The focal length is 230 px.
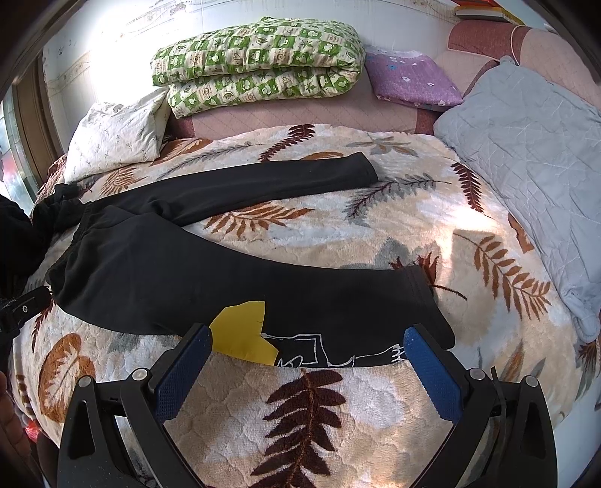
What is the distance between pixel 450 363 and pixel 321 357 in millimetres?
112

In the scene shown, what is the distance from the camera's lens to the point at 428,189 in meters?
0.347

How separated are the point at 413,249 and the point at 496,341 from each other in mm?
148

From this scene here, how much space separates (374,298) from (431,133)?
61.7 cm

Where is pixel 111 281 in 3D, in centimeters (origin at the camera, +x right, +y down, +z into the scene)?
(-24.7, 3.0, 21.4)

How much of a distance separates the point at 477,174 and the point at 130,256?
26.38 inches

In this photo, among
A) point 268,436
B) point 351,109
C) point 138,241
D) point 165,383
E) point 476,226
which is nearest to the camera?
point 165,383

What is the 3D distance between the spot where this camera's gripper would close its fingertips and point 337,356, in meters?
0.061

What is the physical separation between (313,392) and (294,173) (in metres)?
0.313

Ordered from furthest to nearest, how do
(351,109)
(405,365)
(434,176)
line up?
1. (351,109)
2. (434,176)
3. (405,365)

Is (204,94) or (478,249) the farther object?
(204,94)

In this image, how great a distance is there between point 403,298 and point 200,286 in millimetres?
200

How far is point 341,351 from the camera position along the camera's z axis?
0.172 m

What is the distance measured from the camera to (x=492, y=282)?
21.4cm

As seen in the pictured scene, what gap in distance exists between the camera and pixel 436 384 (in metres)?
0.071

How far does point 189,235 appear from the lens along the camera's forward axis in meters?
0.259

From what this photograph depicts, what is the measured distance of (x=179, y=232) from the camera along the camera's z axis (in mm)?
261

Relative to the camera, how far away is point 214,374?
0.540 ft

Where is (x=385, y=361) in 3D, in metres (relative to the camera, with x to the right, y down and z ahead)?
(0.063, 0.083, 0.165)

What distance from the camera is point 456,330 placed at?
18.0 centimetres

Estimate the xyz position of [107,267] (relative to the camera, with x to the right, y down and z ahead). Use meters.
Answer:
(-0.269, 0.012, 0.226)

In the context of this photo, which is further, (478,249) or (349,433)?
(478,249)

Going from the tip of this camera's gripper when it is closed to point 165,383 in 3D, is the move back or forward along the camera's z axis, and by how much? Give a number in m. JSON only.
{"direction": "back", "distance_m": 0.065}

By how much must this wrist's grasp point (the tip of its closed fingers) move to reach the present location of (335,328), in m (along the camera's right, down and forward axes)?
(0.023, 0.023, 0.059)

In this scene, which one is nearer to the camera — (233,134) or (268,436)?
(268,436)

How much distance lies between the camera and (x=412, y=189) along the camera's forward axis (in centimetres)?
34.4

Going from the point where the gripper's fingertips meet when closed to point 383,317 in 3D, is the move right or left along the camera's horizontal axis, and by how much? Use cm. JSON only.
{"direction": "right", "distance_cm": 6.7}
